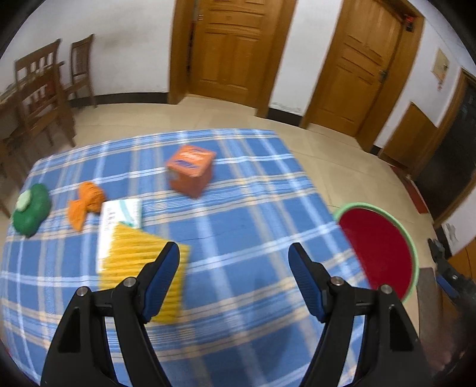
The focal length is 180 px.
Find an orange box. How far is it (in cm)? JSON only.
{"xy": [189, 168], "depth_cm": 20.2}
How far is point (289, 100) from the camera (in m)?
1.474
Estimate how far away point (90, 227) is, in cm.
17.3
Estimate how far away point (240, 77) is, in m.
1.554
